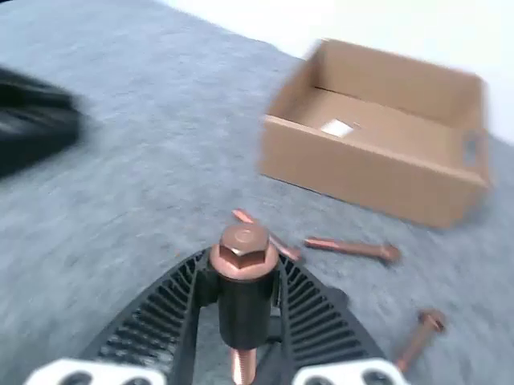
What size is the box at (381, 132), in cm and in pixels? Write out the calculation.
Real span ≈ 19.0 cm
Edges: (272, 104), (486, 159)
Span in the image = sqrt((486 - 272)^2 + (159 - 104)^2) = 221 px
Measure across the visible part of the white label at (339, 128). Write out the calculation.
Real span ≈ 2.7 cm
Edges: (325, 124), (349, 132)
Span in the image = sqrt((349 - 325)^2 + (132 - 124)^2) = 25 px
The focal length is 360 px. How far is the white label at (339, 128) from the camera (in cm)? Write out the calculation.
Distance = focal length * real span / span in the image = 360 * 2.7 / 25 = 38.9 cm
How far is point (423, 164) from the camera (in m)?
0.274
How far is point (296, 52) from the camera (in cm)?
51.4
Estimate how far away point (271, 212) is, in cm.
31.8
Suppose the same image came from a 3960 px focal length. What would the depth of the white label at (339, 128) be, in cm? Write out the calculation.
Distance = focal length * real span / span in the image = 3960 * 2.7 / 25 = 427.7 cm
